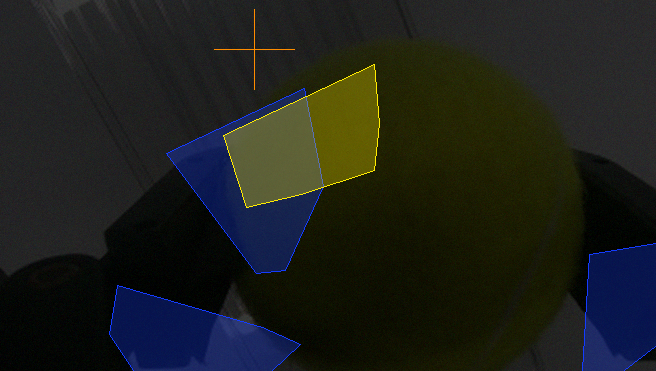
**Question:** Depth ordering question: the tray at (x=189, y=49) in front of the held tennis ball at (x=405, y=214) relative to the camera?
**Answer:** No

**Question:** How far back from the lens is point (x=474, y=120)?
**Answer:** Approximately 78 mm

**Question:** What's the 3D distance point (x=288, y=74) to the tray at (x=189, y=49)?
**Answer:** Approximately 45 mm

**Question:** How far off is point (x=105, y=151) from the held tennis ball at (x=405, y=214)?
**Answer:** Approximately 170 mm

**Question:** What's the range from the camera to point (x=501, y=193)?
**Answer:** Approximately 75 mm

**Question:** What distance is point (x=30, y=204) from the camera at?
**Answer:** Approximately 197 mm

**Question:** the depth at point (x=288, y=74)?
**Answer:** Approximately 224 mm

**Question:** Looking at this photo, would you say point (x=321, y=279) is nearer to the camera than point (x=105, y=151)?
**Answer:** Yes

